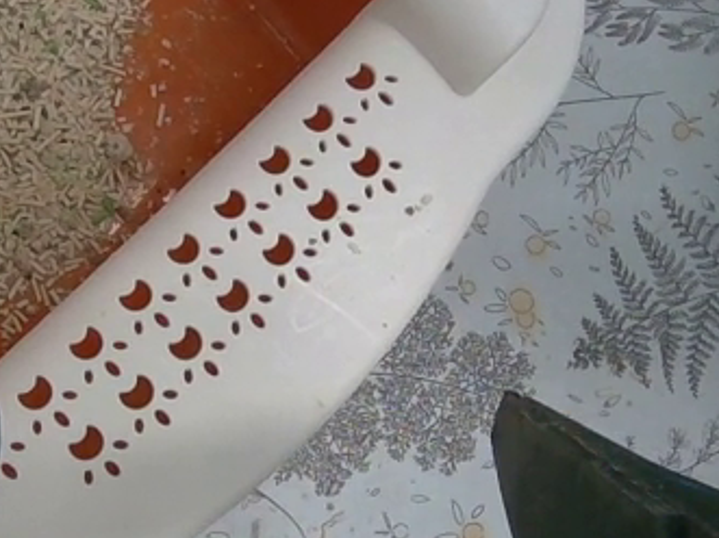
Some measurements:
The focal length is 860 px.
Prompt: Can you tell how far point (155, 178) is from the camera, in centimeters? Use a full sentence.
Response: Relative to the camera, point (155, 178) sits at a depth of 29.8 centimeters.

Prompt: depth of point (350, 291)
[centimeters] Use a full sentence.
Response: Measured from the camera, point (350, 291) is 20.9 centimeters away.

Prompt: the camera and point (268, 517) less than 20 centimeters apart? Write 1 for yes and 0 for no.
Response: 0

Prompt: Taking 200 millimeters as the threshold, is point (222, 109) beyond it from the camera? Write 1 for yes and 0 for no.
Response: 1

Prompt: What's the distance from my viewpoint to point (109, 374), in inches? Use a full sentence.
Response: The distance between the lens and point (109, 374) is 7.4 inches.

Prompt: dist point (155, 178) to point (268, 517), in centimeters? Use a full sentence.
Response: The segment joining point (155, 178) and point (268, 517) has a length of 13.2 centimeters.

